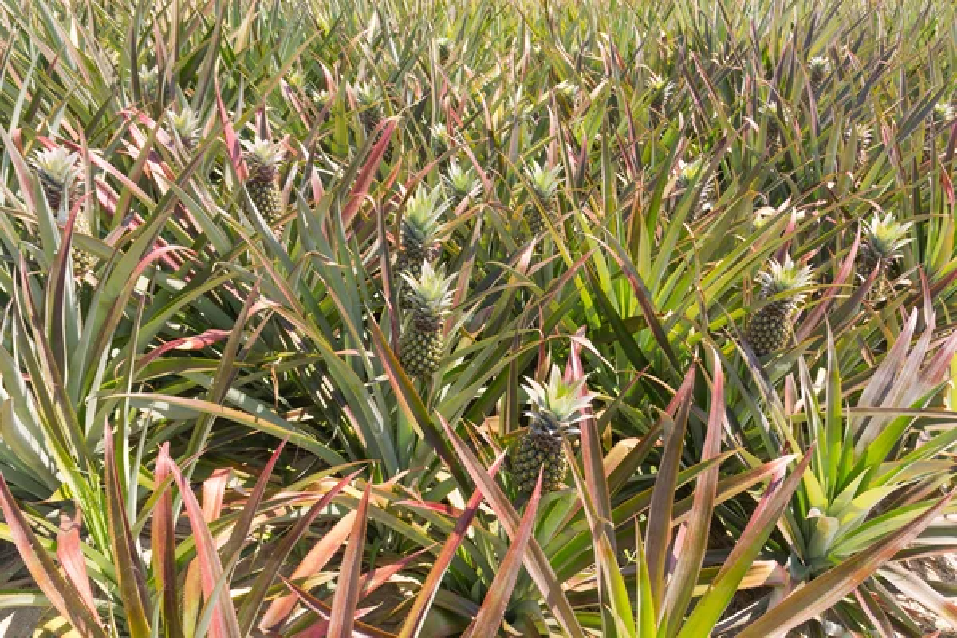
The real-world width of the pineapple crown leaves at pixel (557, 402) is close to 11 centimeters.
The picture puts the pineapple crown leaves at pixel (557, 402) at a depth of 187 centimeters.
Of the pineapple fruit at pixel (63, 198) and the pink-tinged leaf at pixel (697, 512), the one with the larger depth is the pineapple fruit.
Measured point to point, the pink-tinged leaf at pixel (697, 512) and the pineapple fruit at pixel (63, 198) are 153 centimeters apart.
